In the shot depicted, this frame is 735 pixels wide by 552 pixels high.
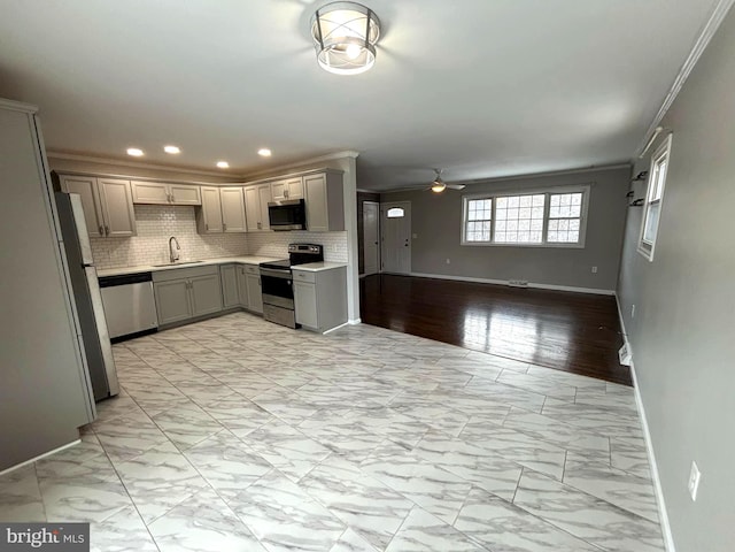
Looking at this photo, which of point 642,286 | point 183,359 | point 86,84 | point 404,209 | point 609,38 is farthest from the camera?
point 404,209

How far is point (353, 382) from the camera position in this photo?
9.68 ft

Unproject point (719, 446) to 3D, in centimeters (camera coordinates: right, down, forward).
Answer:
(124, 60, 108)

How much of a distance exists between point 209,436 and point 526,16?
3.15 meters

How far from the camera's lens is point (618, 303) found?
5.23 metres

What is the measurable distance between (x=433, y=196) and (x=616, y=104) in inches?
213

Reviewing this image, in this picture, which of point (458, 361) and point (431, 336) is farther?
point (431, 336)

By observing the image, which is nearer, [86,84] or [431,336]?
[86,84]

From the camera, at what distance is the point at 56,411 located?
6.87 ft

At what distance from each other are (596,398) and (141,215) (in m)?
6.05

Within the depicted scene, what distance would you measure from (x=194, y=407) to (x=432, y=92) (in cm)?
317

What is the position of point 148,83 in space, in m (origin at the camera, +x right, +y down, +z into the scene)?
(-1.48, -1.30, 2.08)

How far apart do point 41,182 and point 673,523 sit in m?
3.89

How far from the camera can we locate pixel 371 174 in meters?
6.04

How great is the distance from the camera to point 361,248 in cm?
856

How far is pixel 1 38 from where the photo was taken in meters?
1.57

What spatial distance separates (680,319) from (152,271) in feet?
17.4

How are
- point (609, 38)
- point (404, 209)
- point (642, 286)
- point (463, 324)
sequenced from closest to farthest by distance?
point (609, 38) < point (642, 286) < point (463, 324) < point (404, 209)

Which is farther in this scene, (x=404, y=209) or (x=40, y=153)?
(x=404, y=209)

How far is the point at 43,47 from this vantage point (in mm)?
1659

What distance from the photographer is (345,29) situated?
145 centimetres

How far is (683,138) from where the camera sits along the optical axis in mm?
2008

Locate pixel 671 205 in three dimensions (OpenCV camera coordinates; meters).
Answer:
(2.12, -0.49, 2.15)
